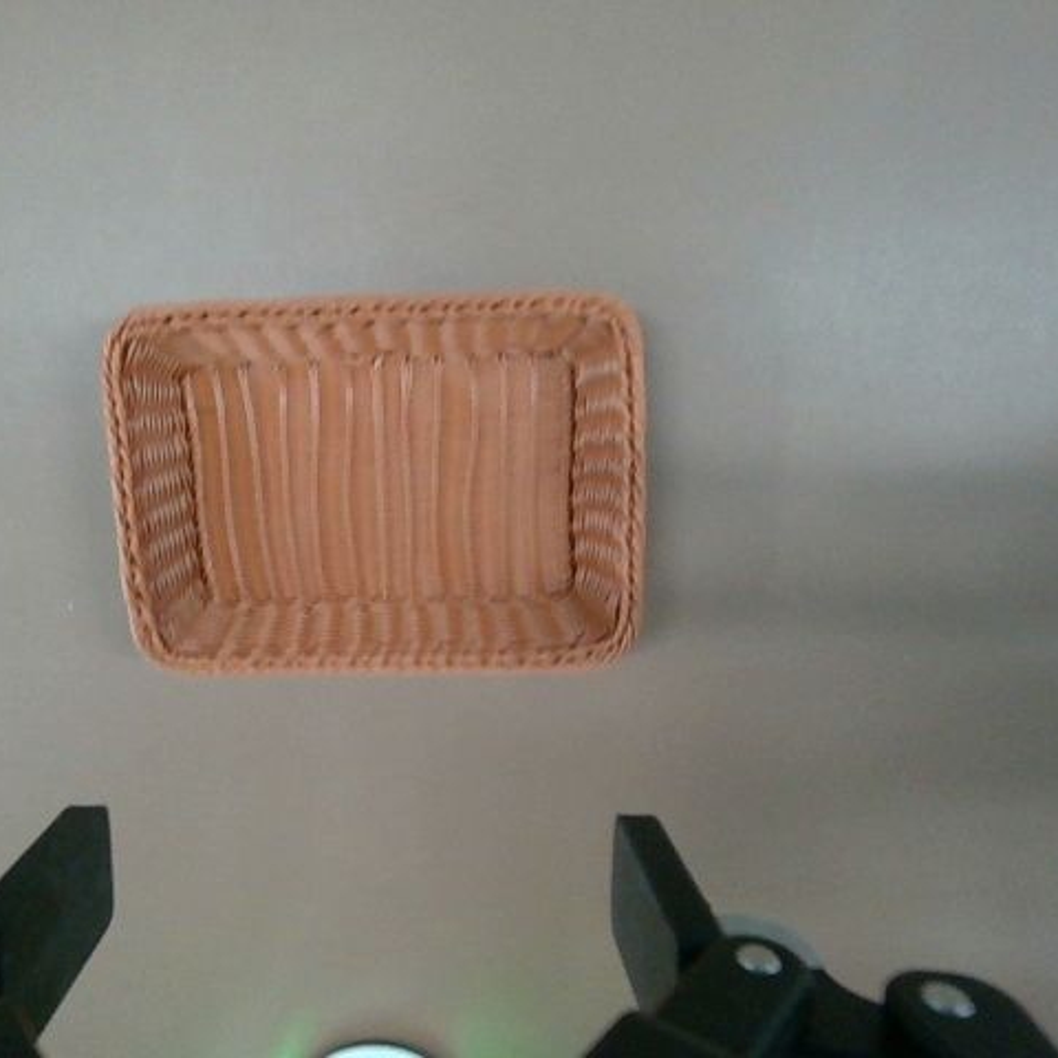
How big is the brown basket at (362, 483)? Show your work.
Actual size ≈ 34.4 cm
Edge pixels: (116, 484), (643, 480)
Apparent size = √((643 - 116)² + (484 - 480)²) = 527 px
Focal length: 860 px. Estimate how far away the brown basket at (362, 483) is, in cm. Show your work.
Depth = focal length · actual size / apparent size = 860 · 34.4 / 527 = 56.1 cm
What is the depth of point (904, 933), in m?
0.671
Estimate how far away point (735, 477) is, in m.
0.609
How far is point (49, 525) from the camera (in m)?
0.630
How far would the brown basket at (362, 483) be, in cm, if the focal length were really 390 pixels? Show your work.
Depth = focal length · actual size / apparent size = 390 · 34.4 / 527 = 25.5 cm
